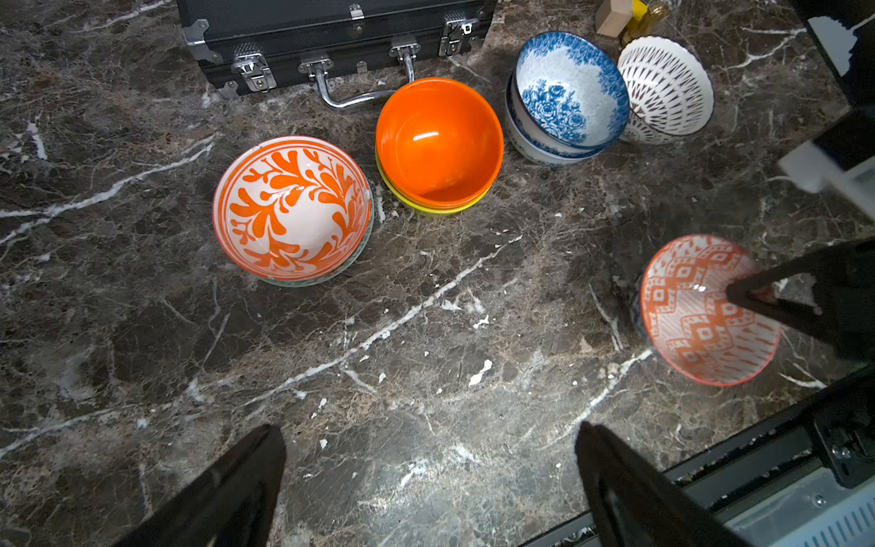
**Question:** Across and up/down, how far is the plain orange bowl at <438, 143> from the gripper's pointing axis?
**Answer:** 0.9 centimeters right and 5.2 centimeters up

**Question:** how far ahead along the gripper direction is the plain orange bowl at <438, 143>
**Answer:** ~25.6 centimeters

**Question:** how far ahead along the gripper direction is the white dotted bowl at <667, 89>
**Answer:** ~33.3 centimeters

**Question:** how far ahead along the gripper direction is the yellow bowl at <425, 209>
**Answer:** ~19.2 centimeters

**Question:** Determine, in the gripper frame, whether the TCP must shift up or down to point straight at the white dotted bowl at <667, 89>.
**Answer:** up

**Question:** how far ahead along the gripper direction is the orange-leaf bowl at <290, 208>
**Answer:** ~20.4 centimeters

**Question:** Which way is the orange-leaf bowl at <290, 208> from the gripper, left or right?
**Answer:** left

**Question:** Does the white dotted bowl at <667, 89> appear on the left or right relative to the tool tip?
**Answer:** right

